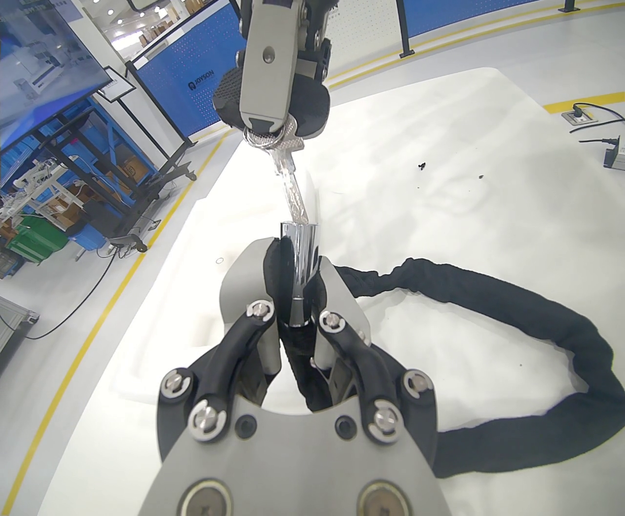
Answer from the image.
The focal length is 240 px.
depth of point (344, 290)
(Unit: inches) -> ~4.3 inches.
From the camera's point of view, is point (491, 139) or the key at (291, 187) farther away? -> Point (491, 139).
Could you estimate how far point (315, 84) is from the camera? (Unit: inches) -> ~4.6 inches.
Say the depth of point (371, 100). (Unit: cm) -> ~50.4 centimetres.
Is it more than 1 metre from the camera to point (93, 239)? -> Yes.
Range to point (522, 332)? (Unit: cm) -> ~16.5 centimetres.
